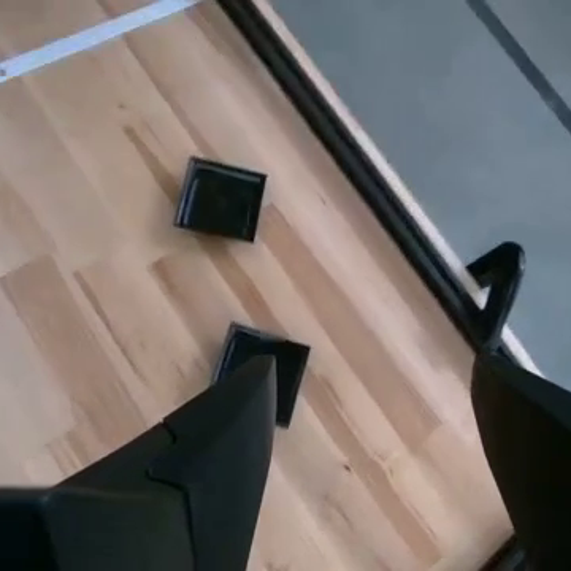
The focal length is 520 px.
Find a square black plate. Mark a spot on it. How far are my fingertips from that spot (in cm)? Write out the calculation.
Where the fingertips would meet: pixel (383, 373), depth ≈ 10.9 cm
Square black plate: pixel (222, 189), depth ≈ 41.0 cm
Ahead = object depth - fingertip depth = 41.0 - 10.9 = 30.1 cm
Right of the fingertips ≈ -9.9 cm
Down from the fingertips ≈ -9.5 cm
Straight-line distance = √(ahead² + right² + down²) = √(30.1² + (-9.9)² + (-9.5)²) = 33.1 cm
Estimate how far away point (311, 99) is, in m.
0.453
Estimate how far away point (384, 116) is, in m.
1.562
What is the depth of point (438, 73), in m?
1.672
